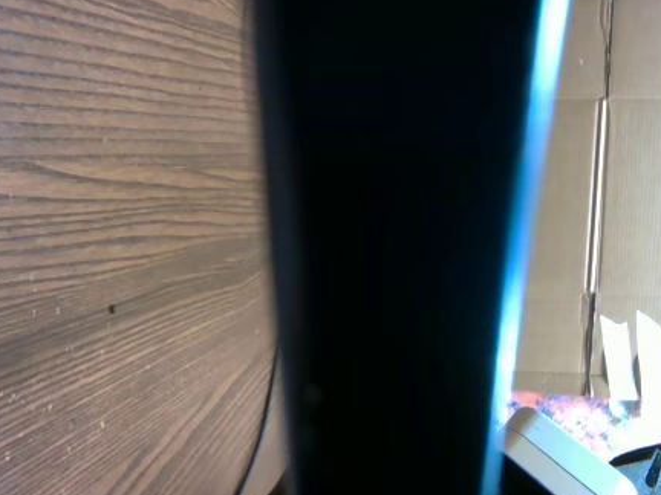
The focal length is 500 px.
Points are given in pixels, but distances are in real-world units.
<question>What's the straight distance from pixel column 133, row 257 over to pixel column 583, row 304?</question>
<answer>Around 93.6 centimeters, point to point.</answer>
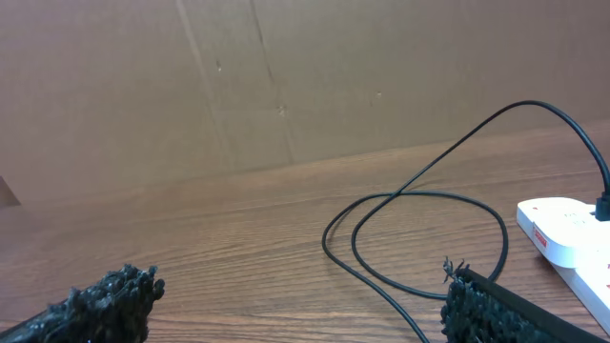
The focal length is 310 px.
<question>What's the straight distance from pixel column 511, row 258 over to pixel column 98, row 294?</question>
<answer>Around 36.0 centimeters, point to point.</answer>
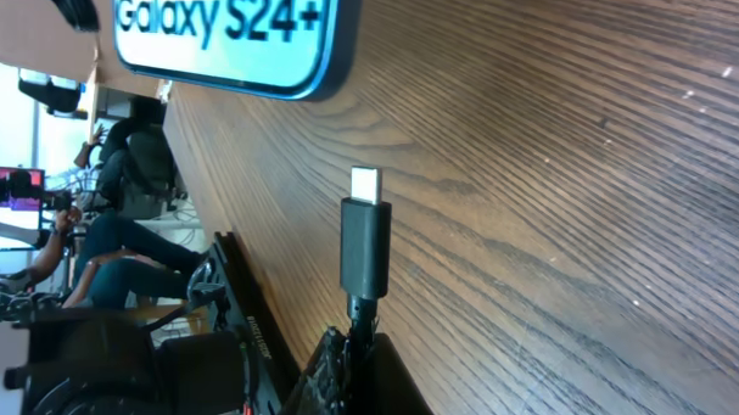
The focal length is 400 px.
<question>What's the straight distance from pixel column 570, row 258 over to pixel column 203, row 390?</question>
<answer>Around 25.5 centimeters, point to point.</answer>
